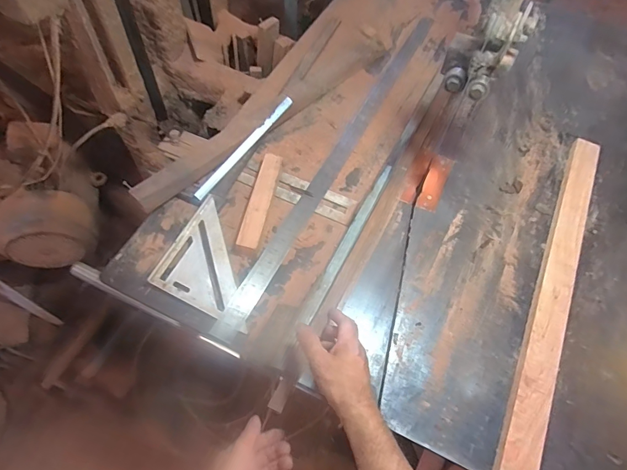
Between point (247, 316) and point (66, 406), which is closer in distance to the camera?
point (247, 316)

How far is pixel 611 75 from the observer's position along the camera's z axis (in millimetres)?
985

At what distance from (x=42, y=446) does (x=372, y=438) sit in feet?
4.479

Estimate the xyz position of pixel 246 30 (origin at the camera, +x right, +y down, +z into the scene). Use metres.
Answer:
(-0.191, -0.587, 1.142)

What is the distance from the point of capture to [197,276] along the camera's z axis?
0.658m

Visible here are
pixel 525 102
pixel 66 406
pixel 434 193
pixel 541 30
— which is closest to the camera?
pixel 434 193

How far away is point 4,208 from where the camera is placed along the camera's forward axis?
3.608 feet

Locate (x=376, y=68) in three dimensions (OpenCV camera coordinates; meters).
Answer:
(0.154, -0.409, 0.983)

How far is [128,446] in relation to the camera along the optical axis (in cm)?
125.8

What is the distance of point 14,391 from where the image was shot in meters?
1.317

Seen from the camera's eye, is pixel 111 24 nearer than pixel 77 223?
Yes

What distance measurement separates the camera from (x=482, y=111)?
918 millimetres

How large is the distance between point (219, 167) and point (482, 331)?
0.549 m

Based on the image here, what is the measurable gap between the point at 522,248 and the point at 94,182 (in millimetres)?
1250

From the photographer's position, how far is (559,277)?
67.1cm

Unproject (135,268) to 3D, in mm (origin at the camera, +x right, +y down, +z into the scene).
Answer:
(-308, 58, 680)

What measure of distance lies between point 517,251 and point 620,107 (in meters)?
0.523

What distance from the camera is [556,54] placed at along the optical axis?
103.9 centimetres

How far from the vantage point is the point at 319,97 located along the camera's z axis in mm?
917

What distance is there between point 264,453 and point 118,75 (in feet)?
2.689

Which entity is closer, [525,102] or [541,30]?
[525,102]

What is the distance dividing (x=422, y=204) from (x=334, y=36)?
551 millimetres

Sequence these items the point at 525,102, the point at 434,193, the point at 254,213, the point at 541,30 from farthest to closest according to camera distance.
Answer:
1. the point at 541,30
2. the point at 525,102
3. the point at 434,193
4. the point at 254,213
